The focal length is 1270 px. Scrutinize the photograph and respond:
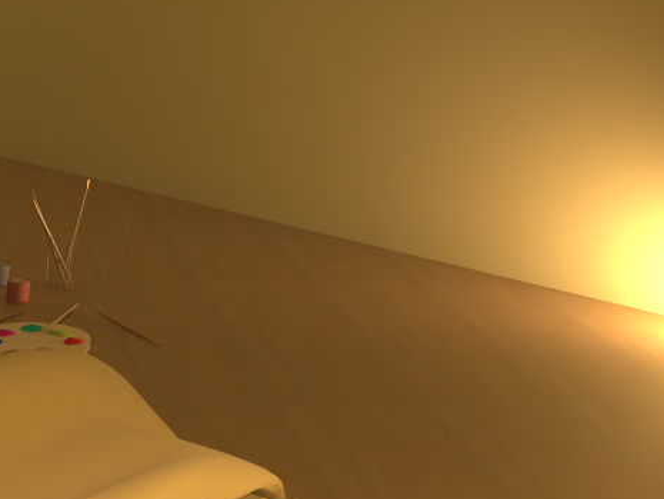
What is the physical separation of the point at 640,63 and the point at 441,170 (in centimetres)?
83

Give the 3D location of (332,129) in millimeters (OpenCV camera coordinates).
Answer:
(1, -452, 4760)

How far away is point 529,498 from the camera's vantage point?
2.71 metres

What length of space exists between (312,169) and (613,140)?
1186 millimetres

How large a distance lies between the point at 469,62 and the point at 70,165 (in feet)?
6.11

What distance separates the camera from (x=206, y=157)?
199 inches

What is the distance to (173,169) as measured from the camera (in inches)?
202

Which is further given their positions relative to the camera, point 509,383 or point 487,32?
point 487,32

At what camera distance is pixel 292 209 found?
4897 millimetres

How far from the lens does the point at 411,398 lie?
127 inches

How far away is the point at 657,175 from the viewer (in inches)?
165

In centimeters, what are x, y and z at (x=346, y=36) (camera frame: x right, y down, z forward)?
(5, -79, 467)

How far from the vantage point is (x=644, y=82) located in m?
4.16

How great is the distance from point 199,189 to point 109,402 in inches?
129

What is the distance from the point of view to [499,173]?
4465mm

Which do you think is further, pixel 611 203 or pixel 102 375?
pixel 611 203

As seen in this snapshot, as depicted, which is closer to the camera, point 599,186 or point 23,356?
point 23,356

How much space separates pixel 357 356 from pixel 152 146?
6.52 feet

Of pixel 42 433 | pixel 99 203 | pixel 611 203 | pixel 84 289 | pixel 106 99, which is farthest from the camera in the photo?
pixel 106 99

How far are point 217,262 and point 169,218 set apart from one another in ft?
1.97

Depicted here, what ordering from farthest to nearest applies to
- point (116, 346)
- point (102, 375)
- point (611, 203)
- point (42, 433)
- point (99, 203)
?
1. point (99, 203)
2. point (611, 203)
3. point (116, 346)
4. point (102, 375)
5. point (42, 433)

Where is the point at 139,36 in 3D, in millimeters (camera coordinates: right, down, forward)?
(-776, -859, 5113)

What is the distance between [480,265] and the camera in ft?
15.0
